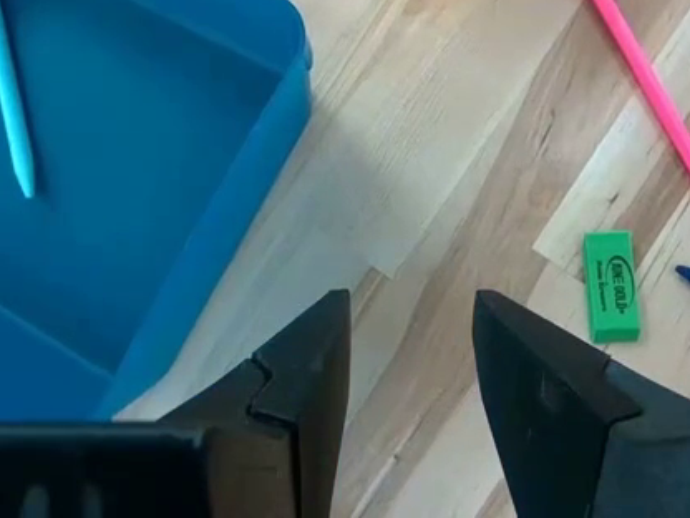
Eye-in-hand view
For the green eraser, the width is 21 mm.
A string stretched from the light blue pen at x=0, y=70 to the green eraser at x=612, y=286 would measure 308 mm.
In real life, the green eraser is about 48 mm long.
